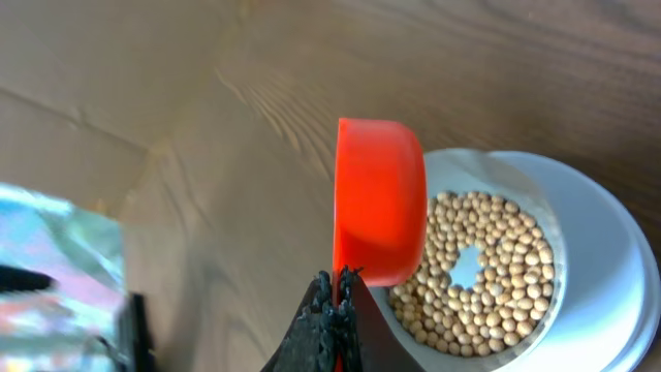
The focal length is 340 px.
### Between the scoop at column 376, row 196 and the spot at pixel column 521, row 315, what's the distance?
About 12.4 cm.

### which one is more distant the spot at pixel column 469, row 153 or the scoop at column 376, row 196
The spot at pixel column 469, row 153.

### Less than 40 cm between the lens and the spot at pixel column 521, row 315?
Yes.

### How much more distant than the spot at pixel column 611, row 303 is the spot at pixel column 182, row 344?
About 29.8 cm.

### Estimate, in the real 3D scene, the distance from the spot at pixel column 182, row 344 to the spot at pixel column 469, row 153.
About 45.4 cm.

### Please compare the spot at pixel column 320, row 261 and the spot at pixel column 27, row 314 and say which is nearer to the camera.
The spot at pixel column 320, row 261.

